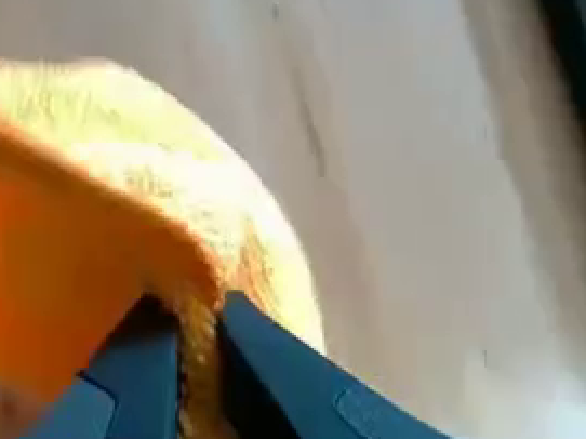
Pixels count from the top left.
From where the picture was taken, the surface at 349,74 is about 12.2 inches away.
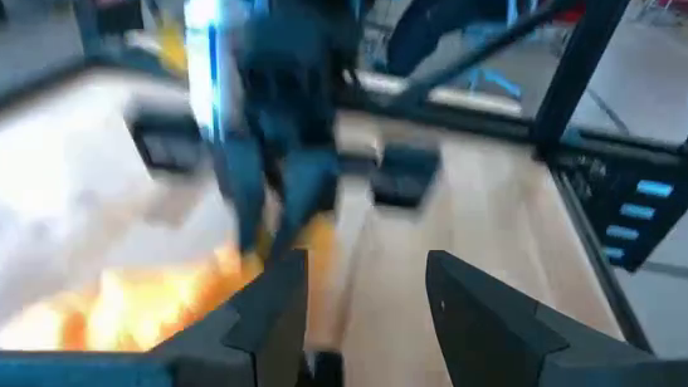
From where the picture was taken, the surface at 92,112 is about 21.7 inches away.
